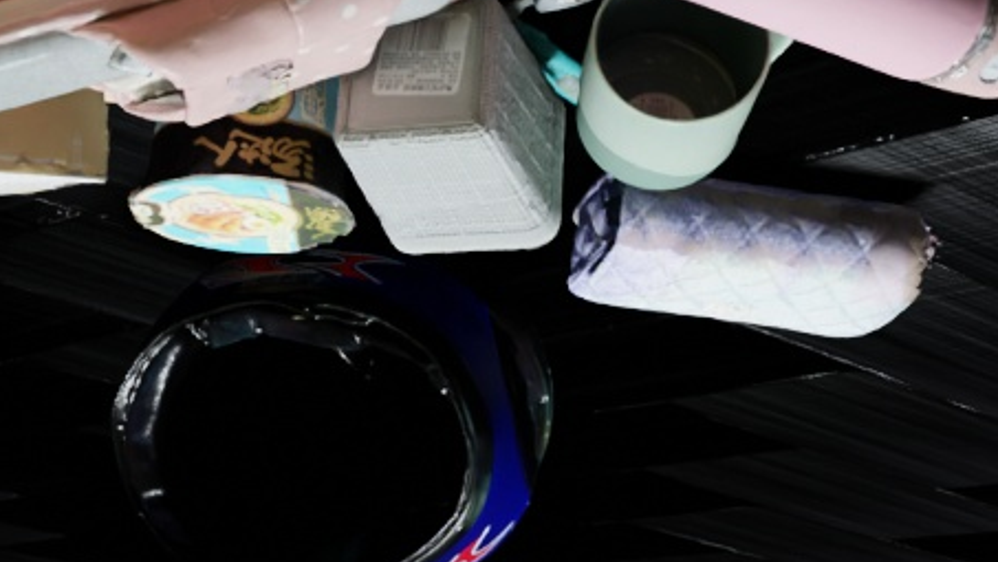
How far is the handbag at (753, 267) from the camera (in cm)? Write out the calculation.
Endpoints: (575, 228), (923, 277)
Actual size: about 21.4 cm
Apparent size = sqrt((923 - 575)^2 + (277 - 228)^2) = 351 px
Focal length: about 2020 px
Distance from the camera = focal length * actual size / apparent size = 2020 * 21.4 / 351 = 123.2 cm
